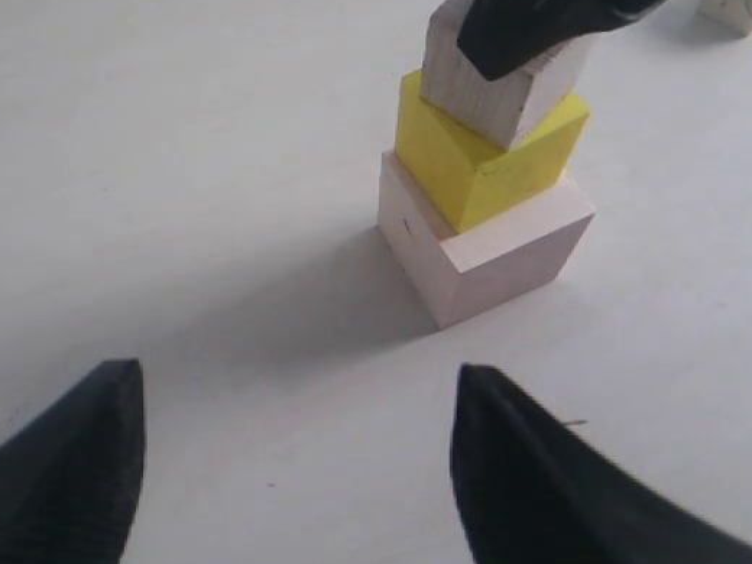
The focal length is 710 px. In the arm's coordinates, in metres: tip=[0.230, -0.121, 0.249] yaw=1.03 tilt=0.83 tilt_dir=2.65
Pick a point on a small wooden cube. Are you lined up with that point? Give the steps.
Small wooden cube: pixel (476, 271)
Going straight down, the gripper lands at: (333, 532)
Offset right in the image ≈ 0.075 m
Offset up in the image ≈ 0.115 m
Image right, in the arm's axes = (cos(yaw), sin(yaw)) = (cos(1.03), sin(1.03)) = (0.515, 0.857)
Image up, in the arm's axes = (-sin(yaw), cos(yaw)) = (-0.857, 0.515)
Move = offset right × image right + offset up × image up = 0.075 × (0.515, 0.857) + 0.115 × (-0.857, 0.515) = (-0.060, 0.123) m
New position = tip + move = (0.230, -0.121) + (-0.060, 0.123) = (0.170, 0.002) m
Length of the move = √((-0.060)² + 0.123²) = 0.137 m
Lined up (within 0.02 m)? 0.137 ≥ 0.02, so no
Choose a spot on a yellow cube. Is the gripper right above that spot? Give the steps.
Yellow cube: pixel (472, 178)
Going straight down, the gripper lands at: (333, 532)
Offset right in the image ≈ 0.065 m
Offset up in the image ≈ 0.134 m
Image right, in the arm's axes = (cos(yaw), sin(yaw)) = (cos(1.03), sin(1.03)) = (0.515, 0.857)
Image up, in the arm's axes = (-sin(yaw), cos(yaw)) = (-0.857, 0.515)
Move = offset right × image right + offset up × image up = 0.065 × (0.515, 0.857) + 0.134 × (-0.857, 0.515) = (-0.081, 0.125) m
New position = tip + move = (0.230, -0.121) + (-0.081, 0.125) = (0.149, 0.004) m
Length of the move = √((-0.081)² + 0.125²) = 0.149 m
Lined up (within 0.02 m)? 0.149 ≥ 0.02, so no
